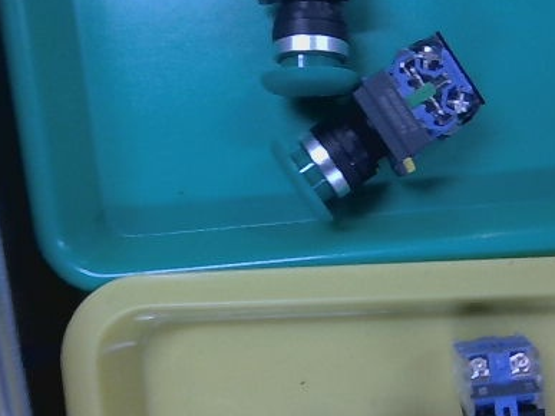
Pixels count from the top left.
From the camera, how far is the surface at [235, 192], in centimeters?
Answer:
28.8cm
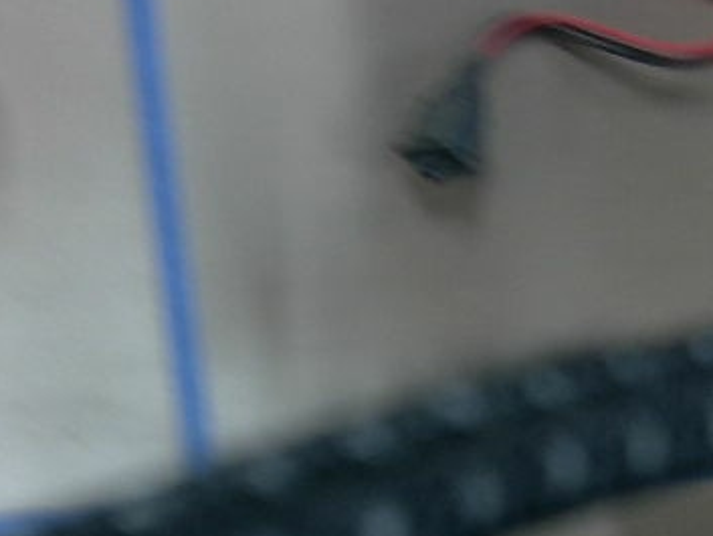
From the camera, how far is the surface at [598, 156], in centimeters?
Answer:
30.9cm
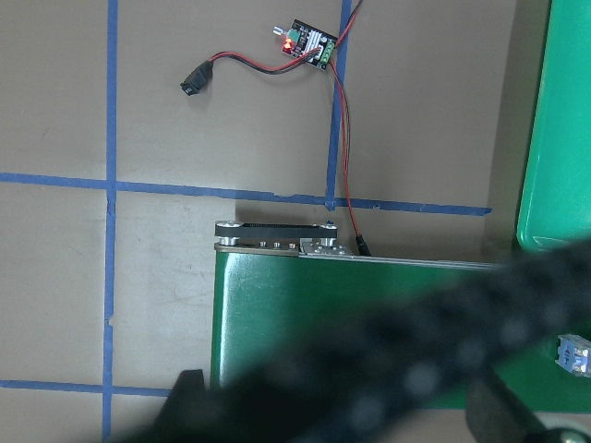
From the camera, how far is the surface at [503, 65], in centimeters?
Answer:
46.5cm
